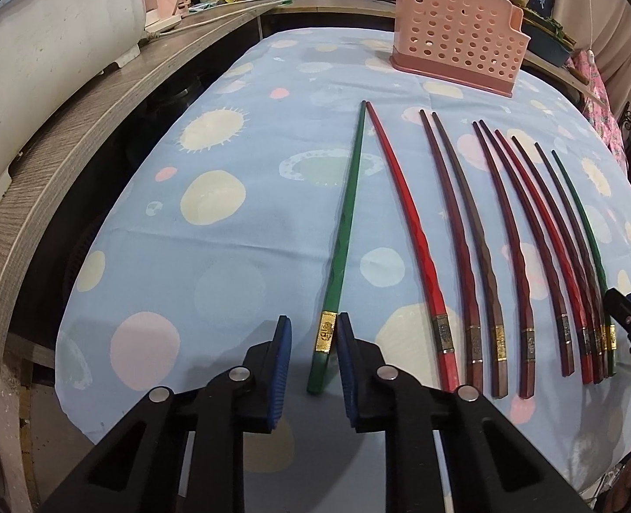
The point at <339, 470> is how far from the camera? (in mm) Digits only.
Answer: 93
Depth to the point at <448, 371>, please. (in mm) Digits only.
Answer: 111
Of the point at <356, 164> and the point at <492, 109>, is the latter farther from the camera?
Answer: yes
Can you tell if the point at <143, 129> is closer to the camera than the point at <384, 142>?
Answer: no
